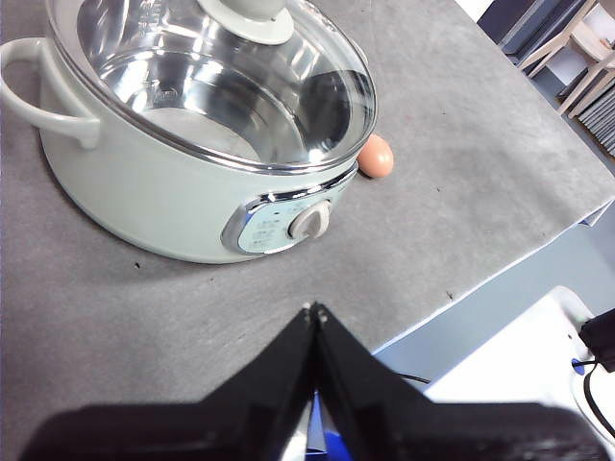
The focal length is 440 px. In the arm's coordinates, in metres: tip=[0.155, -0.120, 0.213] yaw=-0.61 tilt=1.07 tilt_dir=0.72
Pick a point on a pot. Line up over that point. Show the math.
Pot: pixel (124, 192)
Spot straight below the gripper: (183, 453)
Gap right in the picture ≈ -0.078 m
Gap up in the picture ≈ 0.137 m
Picture right, in the arm's axes = (cos(yaw), sin(yaw)) = (cos(-0.61), sin(-0.61)) = (0.820, -0.573)
Picture up, in the arm's axes = (-sin(yaw), cos(yaw)) = (0.573, 0.820)
Move = gap right · picture right + gap up · picture up = -0.078 · (0.820, -0.573) + 0.137 · (0.573, 0.820) = (0.015, 0.157) m
Goal = tip + move = (0.155, -0.120) + (0.015, 0.157) = (0.170, 0.037) m
Length of the move = √(0.015² + 0.157²) = 0.158 m
Already lined up (within 0.02 m)? 0.158 ≥ 0.02, so no
